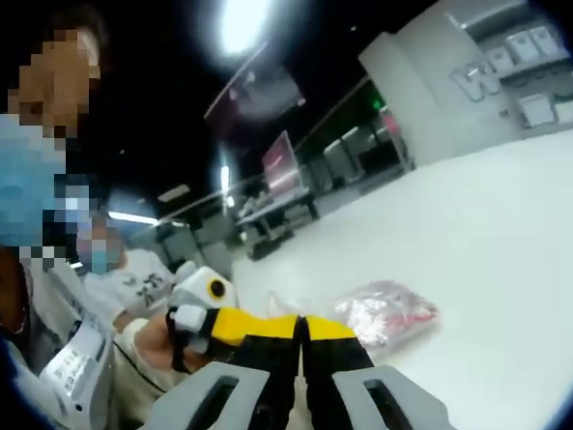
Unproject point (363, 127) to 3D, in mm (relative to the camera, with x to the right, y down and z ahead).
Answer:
(1388, -1617, 3303)

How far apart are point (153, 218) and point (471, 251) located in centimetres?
475.4

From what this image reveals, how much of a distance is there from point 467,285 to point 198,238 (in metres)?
4.168

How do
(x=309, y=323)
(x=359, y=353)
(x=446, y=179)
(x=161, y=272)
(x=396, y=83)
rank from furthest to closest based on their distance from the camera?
(x=396, y=83), (x=161, y=272), (x=446, y=179), (x=309, y=323), (x=359, y=353)

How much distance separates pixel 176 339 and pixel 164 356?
0.050 meters

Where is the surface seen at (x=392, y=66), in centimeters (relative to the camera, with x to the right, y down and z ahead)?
(137.0, -200.1, 190.4)

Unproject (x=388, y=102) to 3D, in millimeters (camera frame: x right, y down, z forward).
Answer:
(1390, -1571, 2267)

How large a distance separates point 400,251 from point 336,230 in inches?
12.36

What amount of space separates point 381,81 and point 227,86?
2.449 metres

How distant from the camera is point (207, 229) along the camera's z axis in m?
3.906

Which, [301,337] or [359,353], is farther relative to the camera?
[301,337]

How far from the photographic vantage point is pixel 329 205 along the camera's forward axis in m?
2.774

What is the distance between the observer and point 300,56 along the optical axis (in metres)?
2.310

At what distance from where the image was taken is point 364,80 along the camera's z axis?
113.59 inches

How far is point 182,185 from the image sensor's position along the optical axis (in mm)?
4090

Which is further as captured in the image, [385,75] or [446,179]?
[385,75]

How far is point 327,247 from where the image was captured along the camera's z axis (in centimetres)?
45.5

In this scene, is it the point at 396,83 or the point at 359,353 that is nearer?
the point at 359,353

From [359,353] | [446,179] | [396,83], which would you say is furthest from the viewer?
[396,83]

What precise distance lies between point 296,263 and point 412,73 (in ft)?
9.037

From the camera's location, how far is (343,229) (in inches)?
21.63

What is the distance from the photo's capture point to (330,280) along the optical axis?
28.5 centimetres

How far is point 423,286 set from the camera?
16.3 cm
